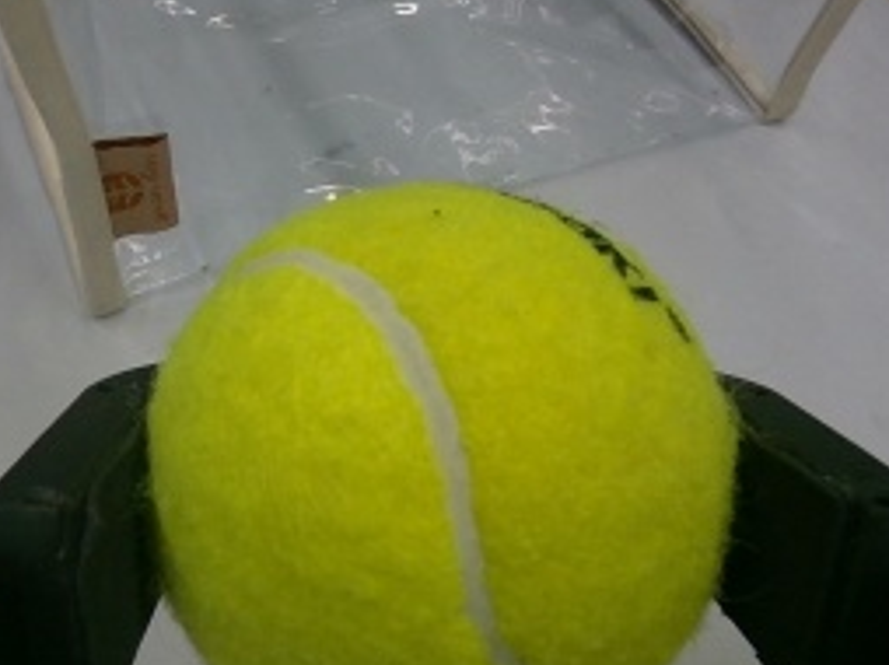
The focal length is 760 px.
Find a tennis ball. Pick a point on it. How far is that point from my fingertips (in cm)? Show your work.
Where the fingertips would meet: at (419, 414), depth ≈ 11.2 cm
Tennis ball: at (446, 432), depth ≈ 6.2 cm
Forward = object depth − fingertip depth = 6.2 − 11.2 = -5.0 cm
Right of the fingertips ≈ -0.2 cm
Down from the fingertips ≈ -0.1 cm
Distance = √(forward² + right² + down²) = √((-5.0)² + (-0.2)² + (-0.1)²) = 5.0 cm
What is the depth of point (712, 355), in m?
0.223
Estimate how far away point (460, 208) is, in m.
0.075
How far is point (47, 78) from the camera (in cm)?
15.0
